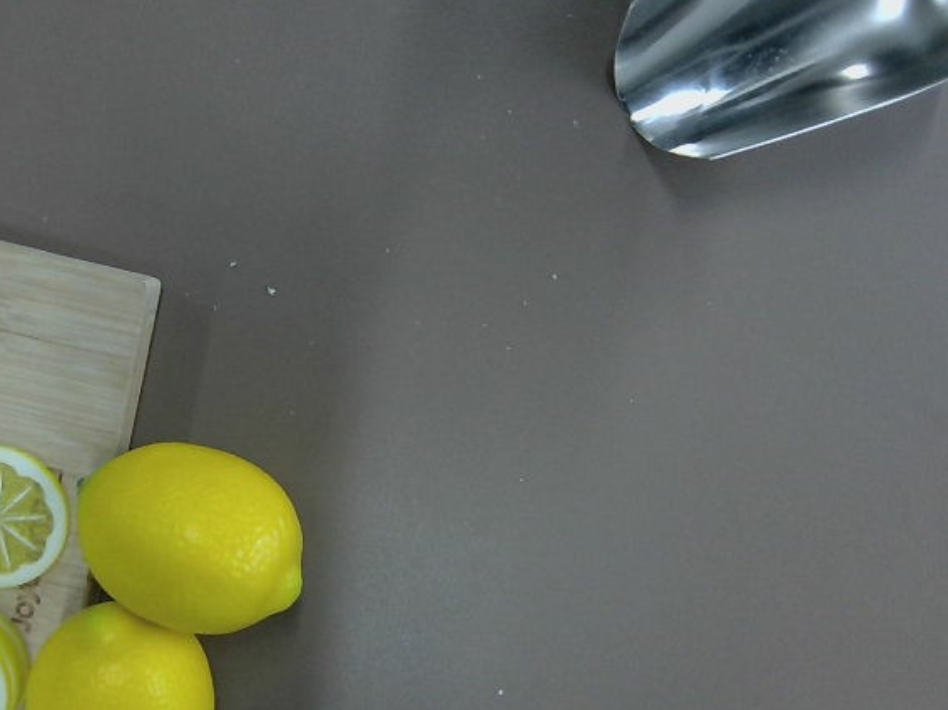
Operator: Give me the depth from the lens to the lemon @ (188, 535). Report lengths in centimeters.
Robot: 27.0 centimeters, roughly.
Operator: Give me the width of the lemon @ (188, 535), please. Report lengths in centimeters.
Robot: Somewhere near 8.1 centimeters.
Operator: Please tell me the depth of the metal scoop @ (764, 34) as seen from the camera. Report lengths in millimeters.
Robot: The metal scoop @ (764, 34) sits about 292 millimeters away.
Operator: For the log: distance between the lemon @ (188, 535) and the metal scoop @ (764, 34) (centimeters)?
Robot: 28.1 centimeters or so.
